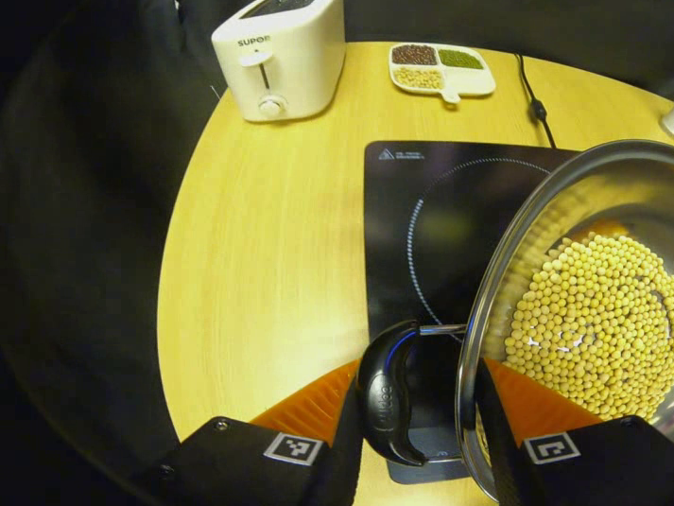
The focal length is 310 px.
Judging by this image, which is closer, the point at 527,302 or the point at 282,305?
the point at 527,302

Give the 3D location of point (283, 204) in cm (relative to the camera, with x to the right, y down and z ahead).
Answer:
(-5.1, -4.9, 27.2)

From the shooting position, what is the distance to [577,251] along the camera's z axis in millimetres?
154

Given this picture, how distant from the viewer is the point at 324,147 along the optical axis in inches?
11.38

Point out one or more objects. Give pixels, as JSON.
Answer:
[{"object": "induction cooktop", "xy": [434, 221]}]

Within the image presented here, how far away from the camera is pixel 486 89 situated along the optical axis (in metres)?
0.28

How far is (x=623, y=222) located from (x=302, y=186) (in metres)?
0.27

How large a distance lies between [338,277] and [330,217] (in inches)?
2.36

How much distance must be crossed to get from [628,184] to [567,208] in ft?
0.17

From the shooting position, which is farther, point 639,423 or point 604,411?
point 604,411

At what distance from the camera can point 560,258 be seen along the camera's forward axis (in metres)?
0.16

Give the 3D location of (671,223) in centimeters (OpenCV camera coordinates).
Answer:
(23.6, -2.1, 11.5)

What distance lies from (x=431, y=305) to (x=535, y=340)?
0.08 m

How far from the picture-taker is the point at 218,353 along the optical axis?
0.24 m

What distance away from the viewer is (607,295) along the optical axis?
14.0cm

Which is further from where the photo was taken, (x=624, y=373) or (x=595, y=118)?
(x=595, y=118)

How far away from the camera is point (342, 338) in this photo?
0.23 m

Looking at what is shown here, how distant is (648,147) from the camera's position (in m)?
0.09
